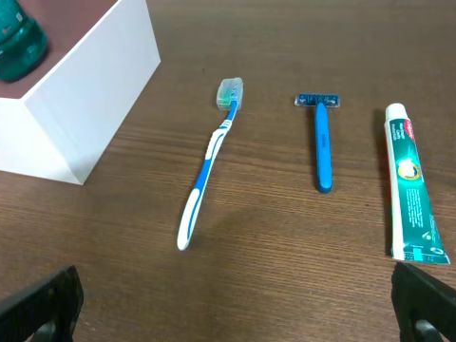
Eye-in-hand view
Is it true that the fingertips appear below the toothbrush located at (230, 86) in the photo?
yes
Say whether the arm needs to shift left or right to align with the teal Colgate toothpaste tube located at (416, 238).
right
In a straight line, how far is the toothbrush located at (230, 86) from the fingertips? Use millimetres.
approximately 259 millimetres
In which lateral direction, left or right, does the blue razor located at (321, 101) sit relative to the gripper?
right
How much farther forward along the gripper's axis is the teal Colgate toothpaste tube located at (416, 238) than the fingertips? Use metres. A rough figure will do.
approximately 0.10 metres
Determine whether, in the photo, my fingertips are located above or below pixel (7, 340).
above
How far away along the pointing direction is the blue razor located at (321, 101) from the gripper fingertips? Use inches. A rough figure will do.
approximately 9 inches
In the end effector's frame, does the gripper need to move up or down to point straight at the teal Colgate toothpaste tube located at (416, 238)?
down
